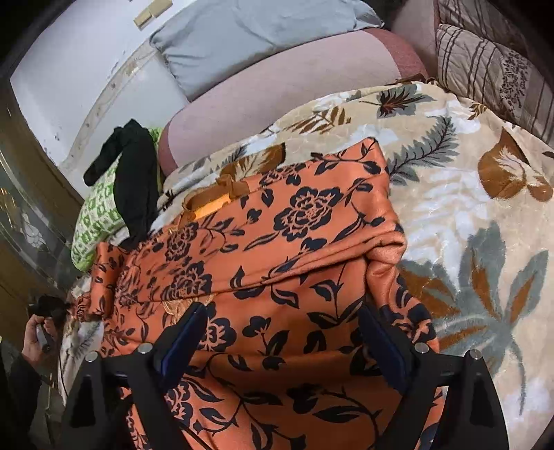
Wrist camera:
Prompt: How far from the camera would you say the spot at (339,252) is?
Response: About 6.0 inches

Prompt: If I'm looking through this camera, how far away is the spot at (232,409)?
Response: About 4.7 inches

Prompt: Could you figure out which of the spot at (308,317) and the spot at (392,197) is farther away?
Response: The spot at (392,197)

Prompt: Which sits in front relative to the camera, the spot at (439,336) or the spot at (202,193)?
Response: The spot at (439,336)

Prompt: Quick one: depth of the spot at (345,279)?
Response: About 5.6 inches

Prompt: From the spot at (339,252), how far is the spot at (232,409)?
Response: About 5.7 inches

